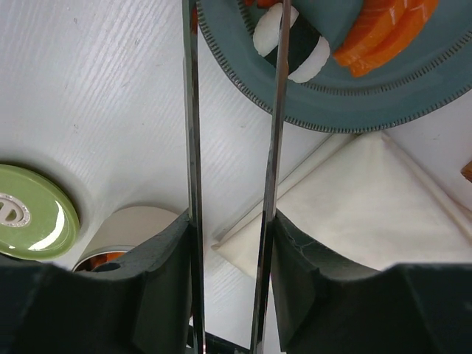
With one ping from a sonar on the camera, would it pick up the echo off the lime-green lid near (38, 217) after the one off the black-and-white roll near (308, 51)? yes
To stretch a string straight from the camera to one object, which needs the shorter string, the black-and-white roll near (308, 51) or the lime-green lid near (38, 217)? the black-and-white roll
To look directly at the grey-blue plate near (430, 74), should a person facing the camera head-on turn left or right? left
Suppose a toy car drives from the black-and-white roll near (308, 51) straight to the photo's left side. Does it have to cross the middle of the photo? yes
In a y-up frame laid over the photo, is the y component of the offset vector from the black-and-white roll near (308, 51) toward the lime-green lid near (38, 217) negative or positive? negative
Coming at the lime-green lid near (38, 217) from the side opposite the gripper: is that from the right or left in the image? left
